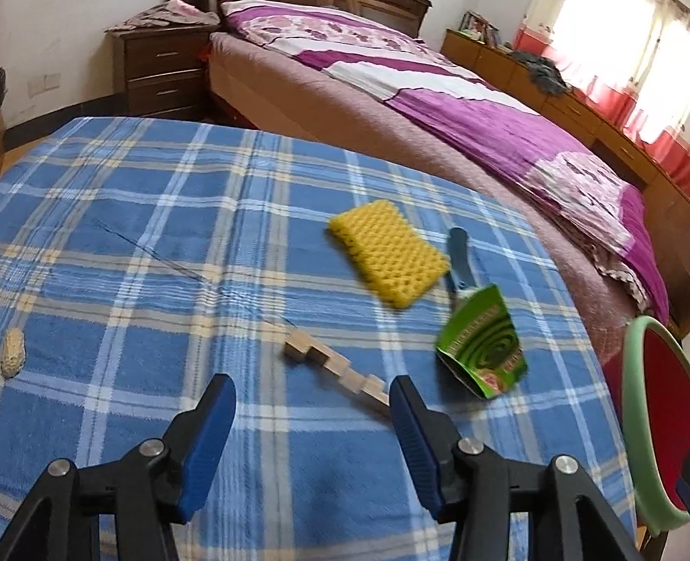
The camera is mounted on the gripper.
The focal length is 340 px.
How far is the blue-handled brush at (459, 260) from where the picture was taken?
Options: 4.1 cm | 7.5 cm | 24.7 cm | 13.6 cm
24.7 cm

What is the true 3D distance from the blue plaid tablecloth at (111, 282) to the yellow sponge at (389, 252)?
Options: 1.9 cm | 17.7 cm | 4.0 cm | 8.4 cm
17.7 cm

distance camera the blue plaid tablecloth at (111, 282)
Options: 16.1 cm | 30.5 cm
16.1 cm

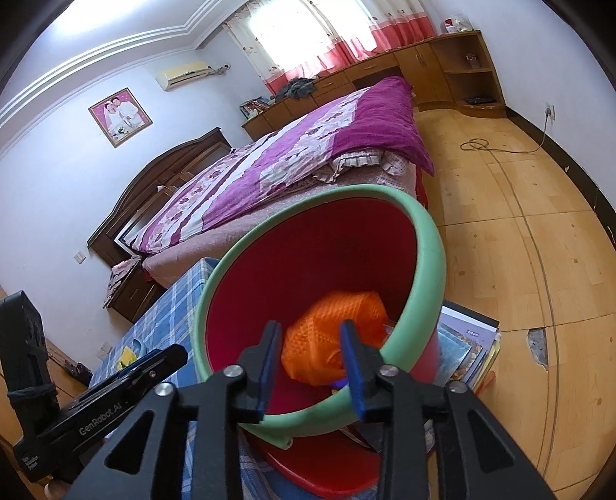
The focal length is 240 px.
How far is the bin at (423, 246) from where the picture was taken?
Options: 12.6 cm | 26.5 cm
12.6 cm

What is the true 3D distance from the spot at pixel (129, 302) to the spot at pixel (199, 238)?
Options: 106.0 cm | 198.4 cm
106.0 cm

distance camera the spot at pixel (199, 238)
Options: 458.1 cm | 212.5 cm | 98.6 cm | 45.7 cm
98.6 cm

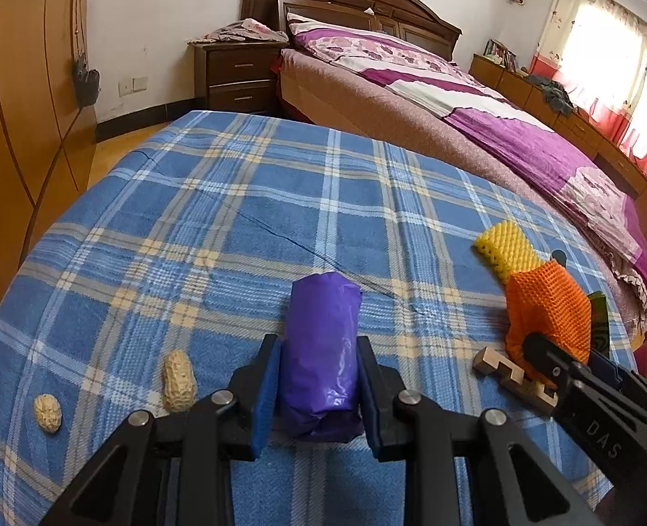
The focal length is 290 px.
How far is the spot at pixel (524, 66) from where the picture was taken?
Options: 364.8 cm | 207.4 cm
207.4 cm

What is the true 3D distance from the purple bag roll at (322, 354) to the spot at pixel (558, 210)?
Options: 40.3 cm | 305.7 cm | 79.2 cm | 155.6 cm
79.2 cm

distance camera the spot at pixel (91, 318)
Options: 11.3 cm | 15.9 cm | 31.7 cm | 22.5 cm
11.3 cm

